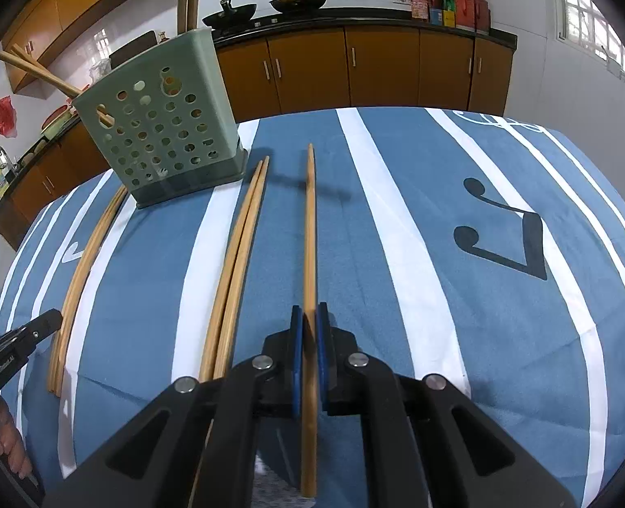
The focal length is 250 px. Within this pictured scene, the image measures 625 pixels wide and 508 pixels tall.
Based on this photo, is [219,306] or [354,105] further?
[354,105]

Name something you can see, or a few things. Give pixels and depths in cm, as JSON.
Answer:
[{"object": "blue striped tablecloth", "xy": [433, 214], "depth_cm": 16.6}]

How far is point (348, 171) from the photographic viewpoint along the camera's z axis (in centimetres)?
20.6

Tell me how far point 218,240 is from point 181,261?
0.106 ft

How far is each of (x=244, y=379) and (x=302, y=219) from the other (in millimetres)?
125

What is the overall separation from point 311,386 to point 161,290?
0.12 meters

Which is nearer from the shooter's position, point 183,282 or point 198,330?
point 198,330

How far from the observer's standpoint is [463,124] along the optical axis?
26.0 cm

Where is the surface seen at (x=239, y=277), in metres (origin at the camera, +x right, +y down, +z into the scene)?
(-0.044, 0.014, 0.145)

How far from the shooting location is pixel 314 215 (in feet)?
0.57

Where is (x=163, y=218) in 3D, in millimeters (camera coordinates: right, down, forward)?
(-138, -33, 201)

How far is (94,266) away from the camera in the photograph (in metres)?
0.18

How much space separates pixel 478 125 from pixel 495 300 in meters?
0.28

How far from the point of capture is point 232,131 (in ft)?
0.66

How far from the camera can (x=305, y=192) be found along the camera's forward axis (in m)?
0.19

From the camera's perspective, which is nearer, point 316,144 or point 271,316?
point 271,316

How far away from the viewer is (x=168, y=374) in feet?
0.38

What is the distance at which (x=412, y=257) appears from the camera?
0.15 metres
